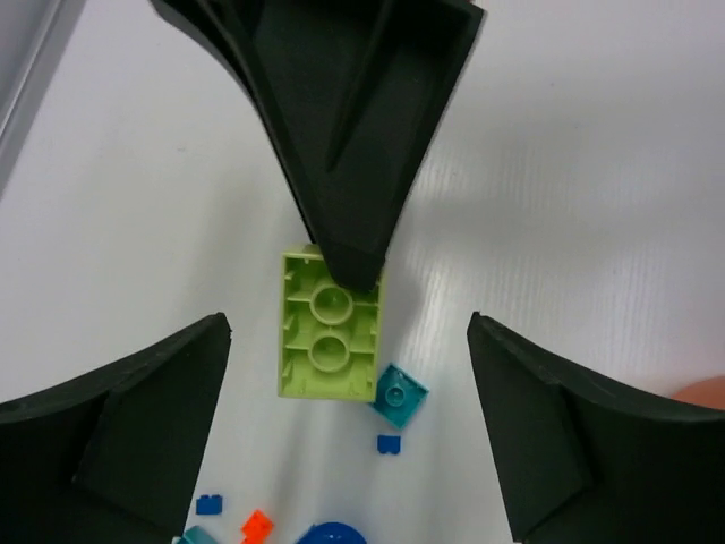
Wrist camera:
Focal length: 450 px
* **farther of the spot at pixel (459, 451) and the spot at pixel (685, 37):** the spot at pixel (685, 37)
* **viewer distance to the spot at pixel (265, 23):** 0.117 metres
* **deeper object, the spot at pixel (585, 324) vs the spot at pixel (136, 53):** the spot at pixel (136, 53)
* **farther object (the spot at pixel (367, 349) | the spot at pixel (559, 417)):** the spot at pixel (367, 349)
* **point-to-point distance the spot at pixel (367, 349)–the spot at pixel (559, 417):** 0.065 metres
